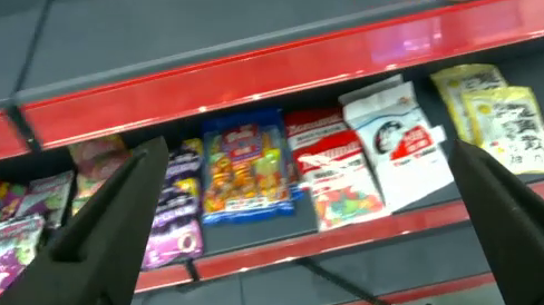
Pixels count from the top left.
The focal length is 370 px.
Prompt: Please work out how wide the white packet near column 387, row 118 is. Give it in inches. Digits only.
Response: 4.9

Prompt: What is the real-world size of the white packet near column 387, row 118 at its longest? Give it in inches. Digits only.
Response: 8.1

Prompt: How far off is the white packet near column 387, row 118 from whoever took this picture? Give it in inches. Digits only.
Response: 26.3

